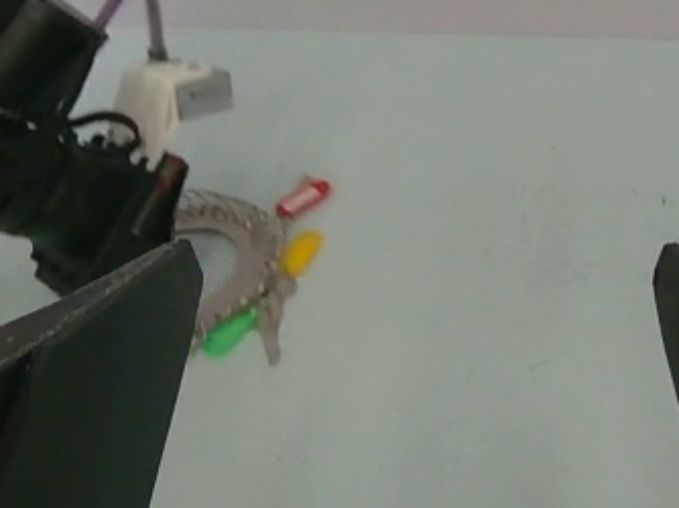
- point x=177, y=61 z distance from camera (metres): 0.47
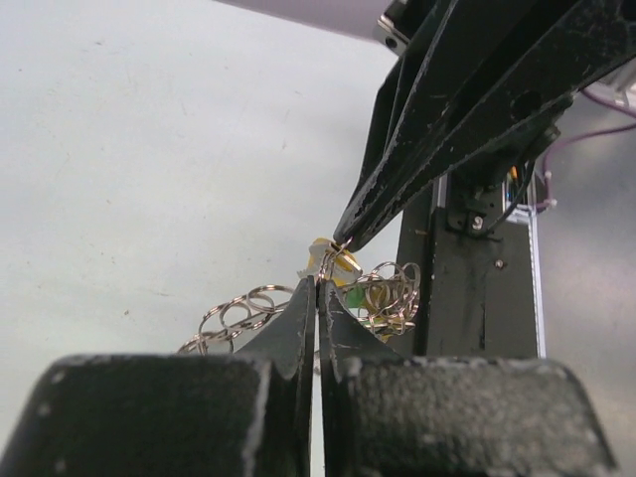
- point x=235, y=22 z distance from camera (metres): 0.61
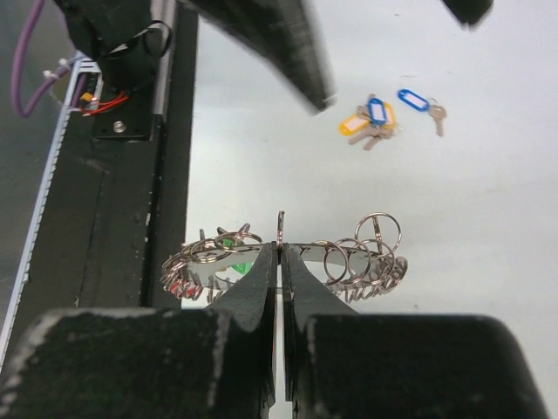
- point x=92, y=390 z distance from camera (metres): 0.03
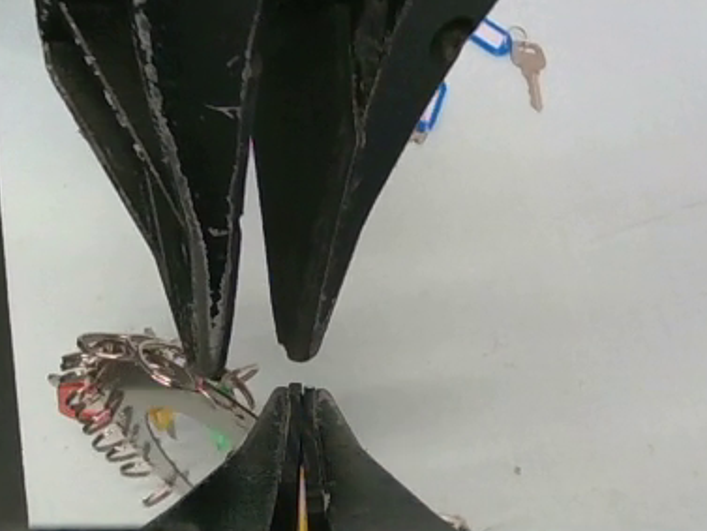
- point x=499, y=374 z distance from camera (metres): 0.41
